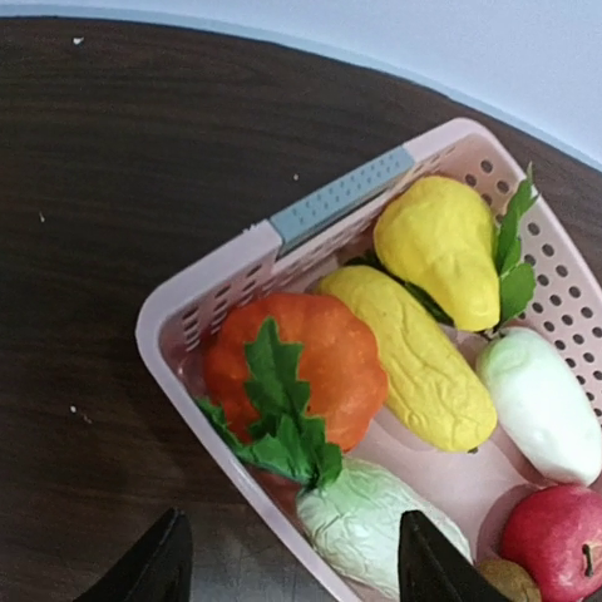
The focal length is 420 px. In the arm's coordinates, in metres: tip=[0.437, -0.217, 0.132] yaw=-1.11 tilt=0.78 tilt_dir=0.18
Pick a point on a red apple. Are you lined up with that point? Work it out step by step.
Red apple: pixel (562, 529)
Spot straight below the gripper: (263, 510)
Offset right in the image ≈ 0.170 m
Offset up in the image ≈ -0.035 m
Image right, in the arm's axes = (cos(yaw), sin(yaw)) = (cos(-1.11), sin(-1.11)) = (0.445, -0.896)
Image up, in the arm's axes = (-sin(yaw), cos(yaw)) = (0.896, 0.445)
Move = offset right · image right + offset up · image up = 0.170 · (0.445, -0.896) + (-0.035) · (0.896, 0.445) = (0.044, -0.168) m
Goal = tip + move = (0.437, -0.217) + (0.044, -0.168) = (0.481, -0.385) m
Distance to move = √(0.044² + (-0.168)²) = 0.174 m
Lined up (within 0.02 m)? 0.174 ≥ 0.02, so no
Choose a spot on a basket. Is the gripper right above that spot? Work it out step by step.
Basket: pixel (186, 301)
Spot straight below the gripper: (263, 510)
Offset right in the image ≈ -0.029 m
Offset up in the image ≈ 0.068 m
Image right, in the arm's axes = (cos(yaw), sin(yaw)) = (cos(-1.11), sin(-1.11)) = (0.445, -0.896)
Image up, in the arm's axes = (-sin(yaw), cos(yaw)) = (0.896, 0.445)
Move = offset right · image right + offset up · image up = -0.029 · (0.445, -0.896) + 0.068 · (0.896, 0.445) = (0.048, 0.056) m
Goal = tip + move = (0.437, -0.217) + (0.048, 0.056) = (0.485, -0.161) m
Distance to move = √(0.048² + 0.056²) = 0.074 m
Lined up (within 0.02 m)? 0.074 ≥ 0.02, so no
